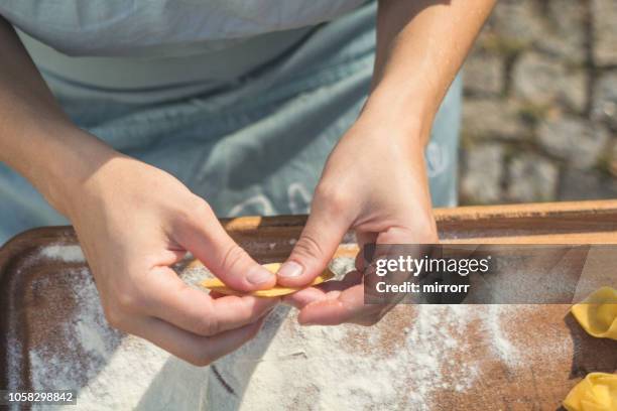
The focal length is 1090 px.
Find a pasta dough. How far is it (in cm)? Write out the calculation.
Pixel: (263, 293)
Edges: (202, 285), (333, 276)
Apparent span = √((333 − 202)² + (285 − 276)²) = 131 px
Physical span ≈ 9.2 cm
Distance = focal length × physical span / apparent span = 1090 × 9.2 / 131 = 76.5 cm
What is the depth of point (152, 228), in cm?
73.2
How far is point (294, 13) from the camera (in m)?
0.794
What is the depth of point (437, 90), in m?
0.802
